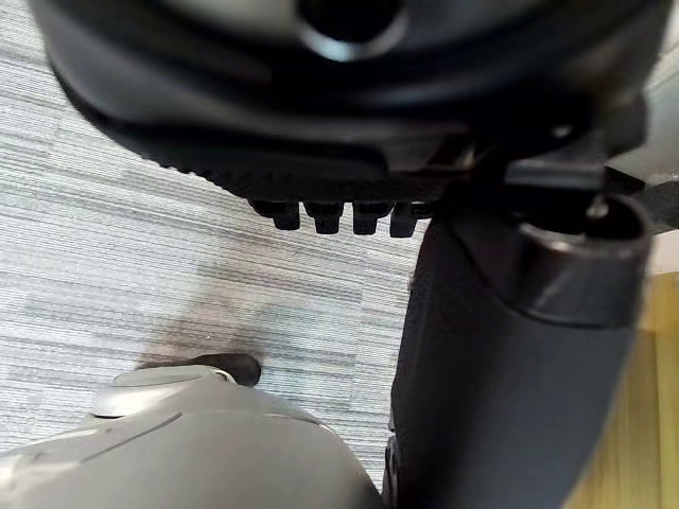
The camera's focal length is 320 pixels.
(1) How far away from the viewer does point (191, 170) sit, in cm? No need to be exact. Leave out the unit.
Solution: 6
(2) Less than 96 centimeters between the lens and point (22, 58)? (Y/N)
Solution: Y.
(3) I want to know how far point (31, 146) is from the camera. (Unit: cm) No need to be exact. Leave out the unit.
Solution: 47
(4) Checking: how far is point (365, 397) from my camera right now, in cm? No need to be exact. Leave out the unit.
Solution: 58
(5) Where along the depth axis is point (172, 221), counting from the camera, in cm? No need to be exact. Leave out the unit.
Solution: 52
(6) Quick check: how far is point (172, 221) from point (265, 343), in cm? No need to be exact. Leave out the unit.
Solution: 25
(7) Point (265, 343) and point (527, 480): which of them is farther from the lens?
Solution: point (265, 343)
